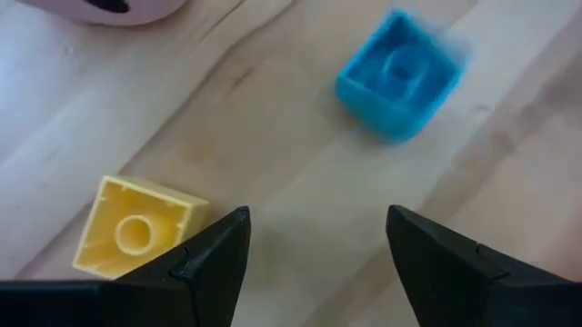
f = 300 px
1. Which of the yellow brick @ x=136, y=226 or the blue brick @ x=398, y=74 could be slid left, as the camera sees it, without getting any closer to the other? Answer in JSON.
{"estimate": "the yellow brick"}
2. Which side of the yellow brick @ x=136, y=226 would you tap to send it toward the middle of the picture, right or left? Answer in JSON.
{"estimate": "left"}
